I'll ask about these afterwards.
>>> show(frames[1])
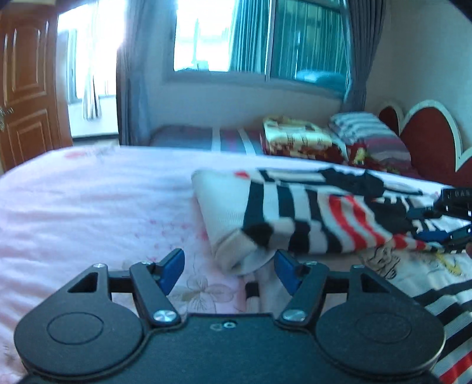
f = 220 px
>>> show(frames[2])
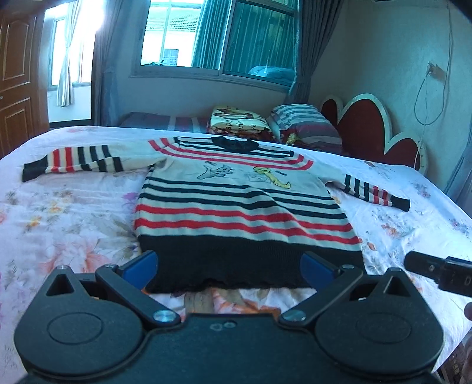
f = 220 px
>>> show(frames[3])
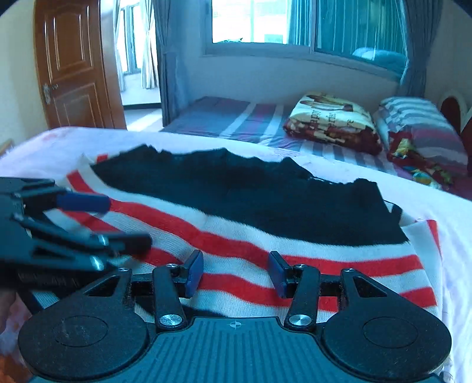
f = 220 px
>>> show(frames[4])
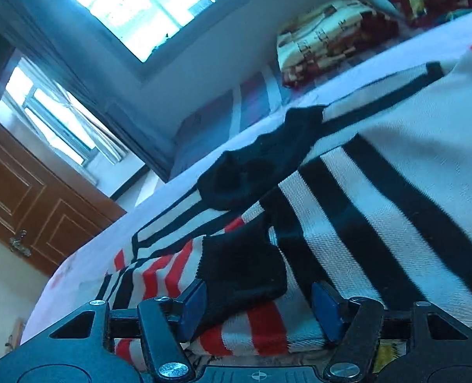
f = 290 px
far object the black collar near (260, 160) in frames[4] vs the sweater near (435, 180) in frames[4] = The black collar.
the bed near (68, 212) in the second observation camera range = 317mm.
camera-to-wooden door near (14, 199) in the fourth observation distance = 1775mm.
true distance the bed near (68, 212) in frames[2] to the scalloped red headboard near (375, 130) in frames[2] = 1966mm.
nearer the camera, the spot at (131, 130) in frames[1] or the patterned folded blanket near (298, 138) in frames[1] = The patterned folded blanket near (298, 138) in frames[1].
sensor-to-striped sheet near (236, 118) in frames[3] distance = 1287mm.
